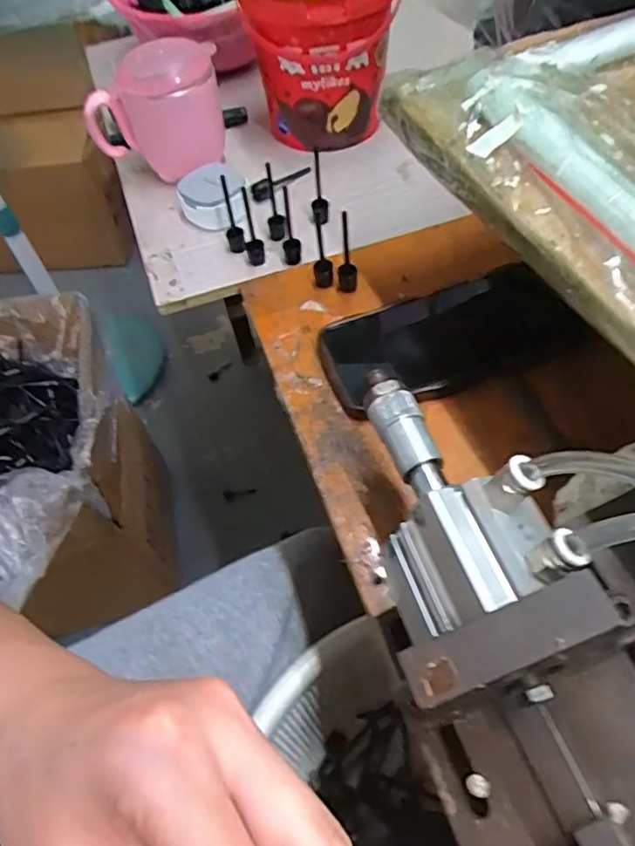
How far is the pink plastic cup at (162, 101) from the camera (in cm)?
50.6
